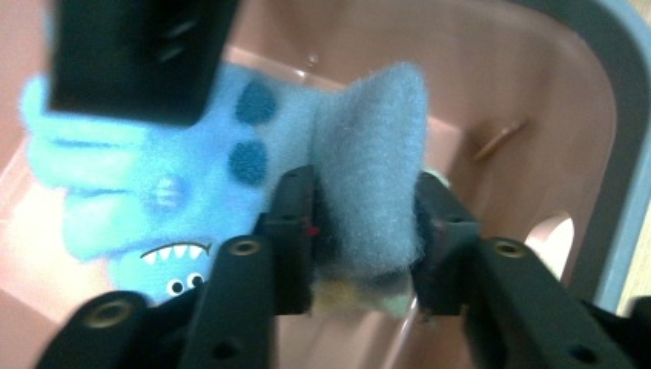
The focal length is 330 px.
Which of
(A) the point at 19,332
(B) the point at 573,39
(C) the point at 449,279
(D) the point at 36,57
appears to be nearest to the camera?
(C) the point at 449,279

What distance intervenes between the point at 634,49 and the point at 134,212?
5.77 inches

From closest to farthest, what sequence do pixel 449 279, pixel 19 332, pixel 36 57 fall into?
1. pixel 449 279
2. pixel 19 332
3. pixel 36 57

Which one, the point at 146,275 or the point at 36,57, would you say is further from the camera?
the point at 36,57

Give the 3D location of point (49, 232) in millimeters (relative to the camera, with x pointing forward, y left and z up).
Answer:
(178, 148, -26)

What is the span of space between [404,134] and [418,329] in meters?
0.10

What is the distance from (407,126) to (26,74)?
21.7 cm

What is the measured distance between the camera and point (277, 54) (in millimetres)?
184

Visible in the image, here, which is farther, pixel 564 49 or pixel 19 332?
pixel 19 332

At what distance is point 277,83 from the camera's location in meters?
0.11

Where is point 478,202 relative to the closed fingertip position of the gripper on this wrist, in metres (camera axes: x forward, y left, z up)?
(0.042, -0.061, -0.002)

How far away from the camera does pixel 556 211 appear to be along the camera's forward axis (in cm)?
10.2

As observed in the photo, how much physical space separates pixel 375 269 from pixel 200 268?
0.06m

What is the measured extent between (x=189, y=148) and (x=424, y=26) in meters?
0.09

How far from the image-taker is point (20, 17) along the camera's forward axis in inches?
6.75

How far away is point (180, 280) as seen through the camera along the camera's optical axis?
0.330 ft

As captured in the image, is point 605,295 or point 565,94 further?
point 565,94

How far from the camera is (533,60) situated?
0.11 m

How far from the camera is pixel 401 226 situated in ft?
0.26

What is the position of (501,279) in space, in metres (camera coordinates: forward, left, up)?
(0.059, -0.032, -0.017)

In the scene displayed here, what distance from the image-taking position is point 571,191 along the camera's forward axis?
0.10m

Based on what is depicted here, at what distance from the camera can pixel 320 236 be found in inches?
3.37

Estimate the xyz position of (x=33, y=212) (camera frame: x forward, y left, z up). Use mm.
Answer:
(182, 161, -16)

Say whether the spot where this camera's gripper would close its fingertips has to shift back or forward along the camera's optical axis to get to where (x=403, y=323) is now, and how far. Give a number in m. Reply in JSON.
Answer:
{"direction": "forward", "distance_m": 0.036}

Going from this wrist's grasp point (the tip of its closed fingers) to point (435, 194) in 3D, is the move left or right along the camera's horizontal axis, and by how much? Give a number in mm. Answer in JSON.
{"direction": "right", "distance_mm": 17}

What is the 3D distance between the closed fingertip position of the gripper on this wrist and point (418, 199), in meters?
0.03
